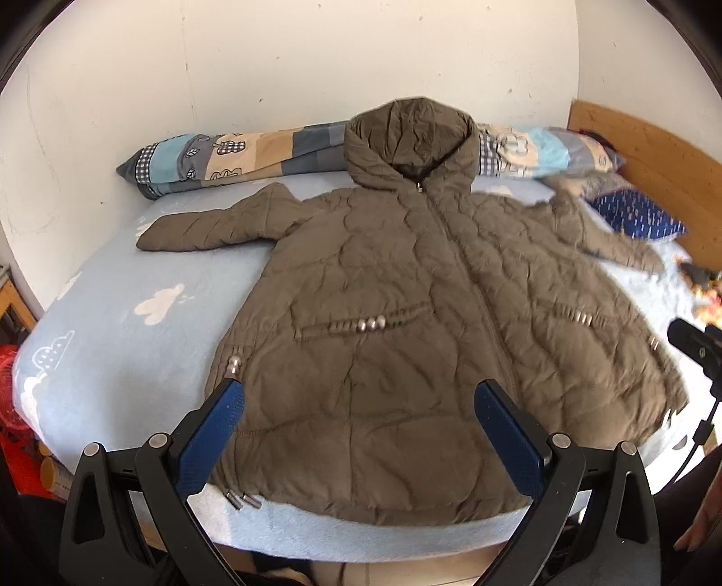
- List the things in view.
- Hooded brown coat, bed, light blue sheet, patterned bedding, dark blue patterned cushion, wooden headboard, gripper fingers
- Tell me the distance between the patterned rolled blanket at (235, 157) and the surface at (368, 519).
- 916 millimeters
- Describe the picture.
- A brown hooded quilted coat lies spread out on a bed with a light blue sheet, with two gripper fingers in the foreground.
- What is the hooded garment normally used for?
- It is worn to keep a person warm in cold weather.
